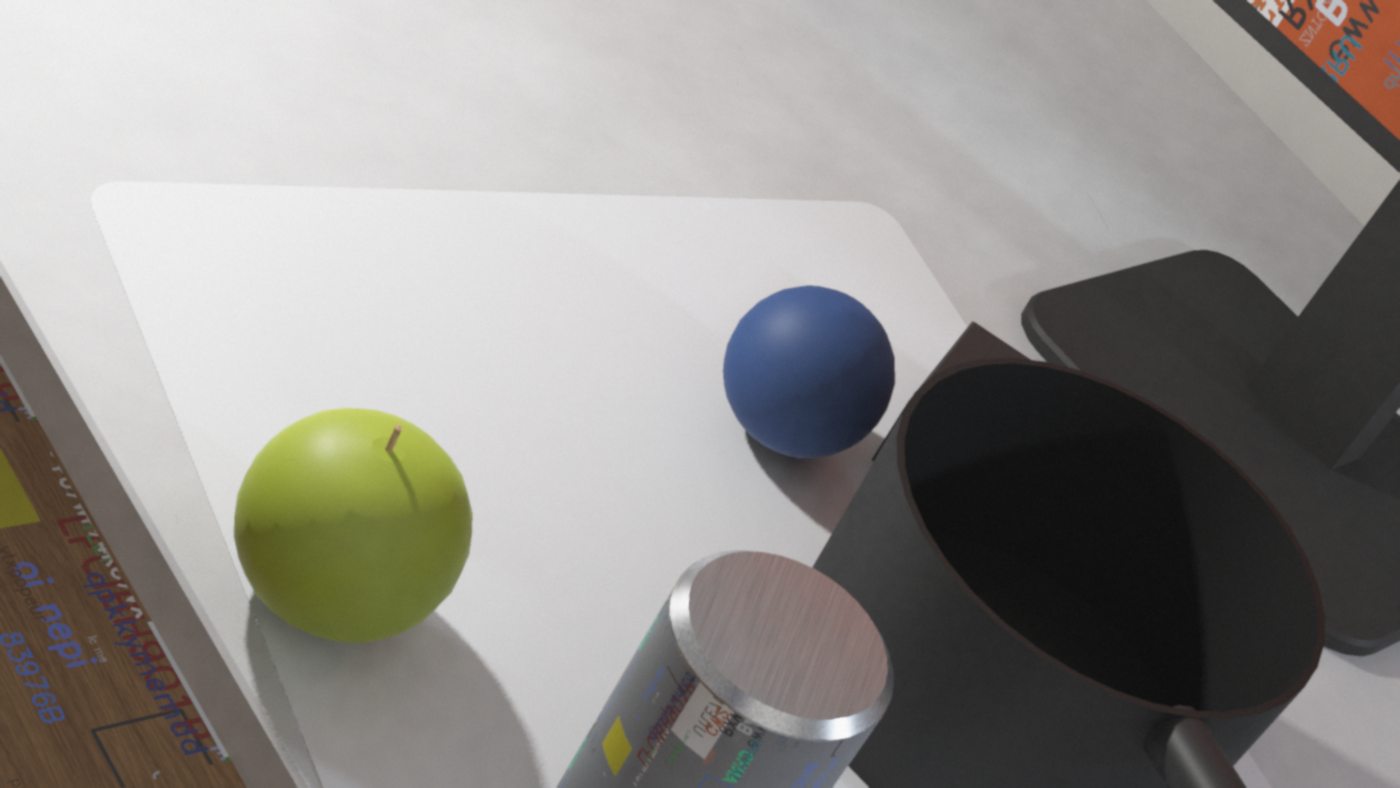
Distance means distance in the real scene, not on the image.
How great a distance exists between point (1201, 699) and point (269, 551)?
1.220 feet

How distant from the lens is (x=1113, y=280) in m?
1.194

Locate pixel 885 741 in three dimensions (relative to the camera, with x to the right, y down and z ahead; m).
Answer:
(0.064, 0.120, 0.890)

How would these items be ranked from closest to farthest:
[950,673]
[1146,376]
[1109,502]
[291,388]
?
1. [950,673]
2. [291,388]
3. [1109,502]
4. [1146,376]

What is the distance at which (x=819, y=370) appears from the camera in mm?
971

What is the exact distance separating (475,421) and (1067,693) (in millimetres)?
251

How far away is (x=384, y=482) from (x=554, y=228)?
275 mm

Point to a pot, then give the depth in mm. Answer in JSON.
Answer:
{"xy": [1078, 576], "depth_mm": 1017}

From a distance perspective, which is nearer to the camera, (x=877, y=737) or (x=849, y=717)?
(x=849, y=717)

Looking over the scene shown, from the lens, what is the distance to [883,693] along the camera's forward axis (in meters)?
0.773

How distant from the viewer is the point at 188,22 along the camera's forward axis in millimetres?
1066

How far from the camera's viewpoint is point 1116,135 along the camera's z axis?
1.318 metres

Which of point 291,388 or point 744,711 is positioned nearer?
point 744,711

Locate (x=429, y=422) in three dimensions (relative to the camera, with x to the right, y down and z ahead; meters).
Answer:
(-0.100, 0.011, 0.947)

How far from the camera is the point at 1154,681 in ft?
3.286

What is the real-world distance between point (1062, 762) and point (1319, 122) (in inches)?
24.03

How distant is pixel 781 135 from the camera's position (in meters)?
1.188

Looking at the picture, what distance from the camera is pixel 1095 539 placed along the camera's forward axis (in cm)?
100.7
